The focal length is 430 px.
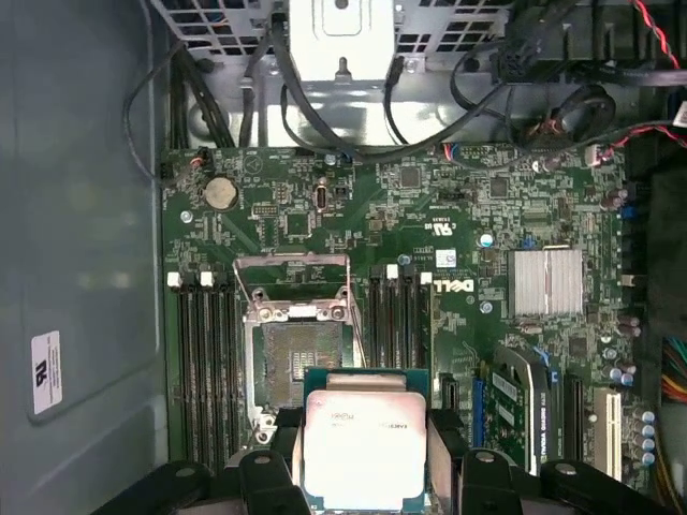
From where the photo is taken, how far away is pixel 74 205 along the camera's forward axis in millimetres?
188

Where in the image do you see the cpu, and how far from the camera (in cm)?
(364, 440), 14.4 cm

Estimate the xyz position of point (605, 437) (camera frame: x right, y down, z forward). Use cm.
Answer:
(16.9, 11.2, 27.0)

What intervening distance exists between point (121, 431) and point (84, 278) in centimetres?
9.1

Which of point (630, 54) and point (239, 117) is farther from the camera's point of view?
point (239, 117)

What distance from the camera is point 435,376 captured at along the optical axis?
0.923ft

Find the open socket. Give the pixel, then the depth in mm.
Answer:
(302, 355), 278 mm

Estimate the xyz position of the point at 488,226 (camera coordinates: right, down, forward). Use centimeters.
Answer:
(9.6, -2.4, 28.0)

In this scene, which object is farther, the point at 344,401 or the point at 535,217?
the point at 535,217

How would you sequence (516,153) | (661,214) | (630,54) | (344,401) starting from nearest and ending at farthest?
(344,401) < (630,54) < (661,214) < (516,153)

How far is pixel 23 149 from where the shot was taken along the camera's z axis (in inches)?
6.03

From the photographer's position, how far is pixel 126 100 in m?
0.238

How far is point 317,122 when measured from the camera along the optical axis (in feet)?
0.734

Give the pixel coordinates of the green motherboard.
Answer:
[462,215]

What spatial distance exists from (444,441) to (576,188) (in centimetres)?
22.8

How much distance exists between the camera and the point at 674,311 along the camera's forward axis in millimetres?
237

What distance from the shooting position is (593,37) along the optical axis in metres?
0.203

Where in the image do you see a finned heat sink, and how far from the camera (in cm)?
(547, 281), 27.0 cm

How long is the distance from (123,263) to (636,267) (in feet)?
1.029

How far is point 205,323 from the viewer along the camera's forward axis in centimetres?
27.9

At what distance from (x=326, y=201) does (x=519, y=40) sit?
0.451 feet
